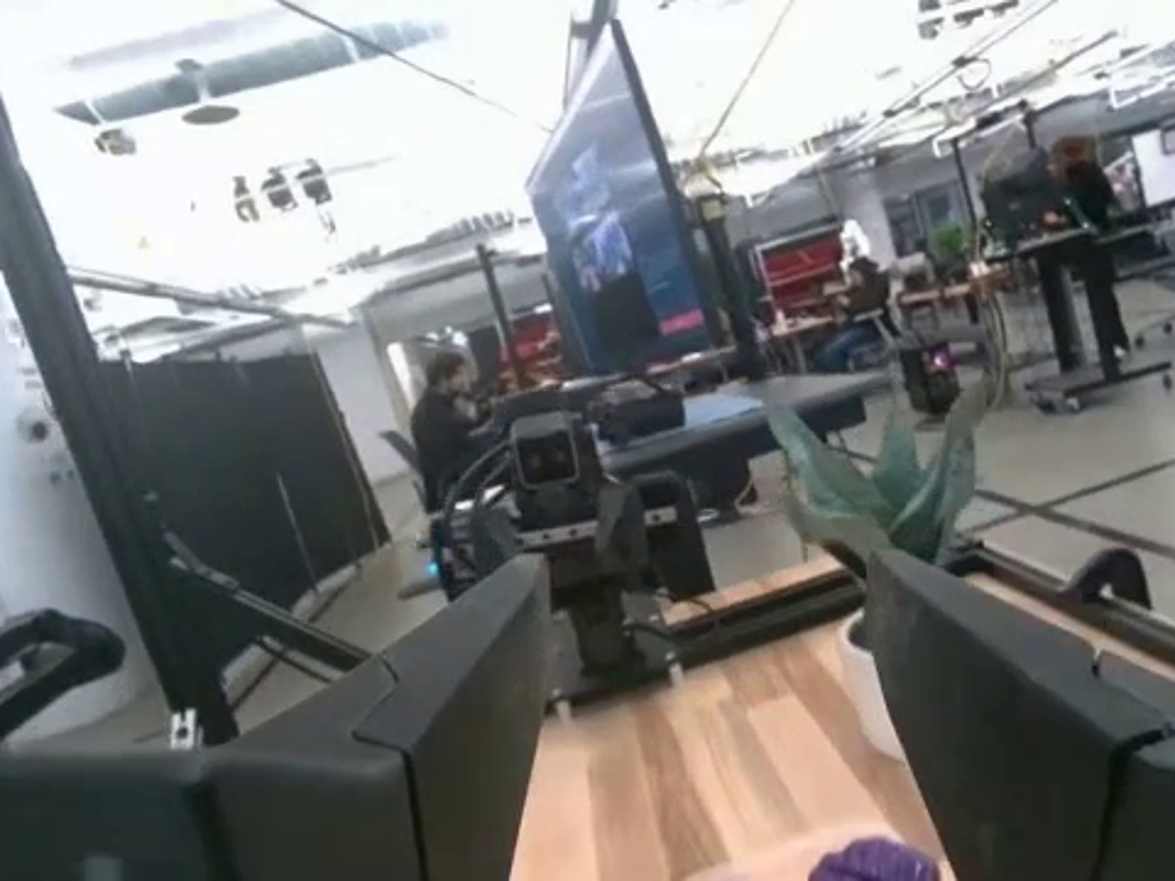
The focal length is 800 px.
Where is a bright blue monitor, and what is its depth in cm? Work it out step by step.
Pixel: (635, 307)
Edges: (572, 97), (648, 361)
Apparent size = sqrt((648 - 572)^2 + (361 - 97)^2) = 275 px
Physical size: about 42.3 cm
Distance from the camera = focal length * physical size / apparent size = 800 * 42.3 / 275 = 123.1 cm
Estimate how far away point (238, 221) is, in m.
4.757
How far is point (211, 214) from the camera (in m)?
4.718
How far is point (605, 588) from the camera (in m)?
0.733
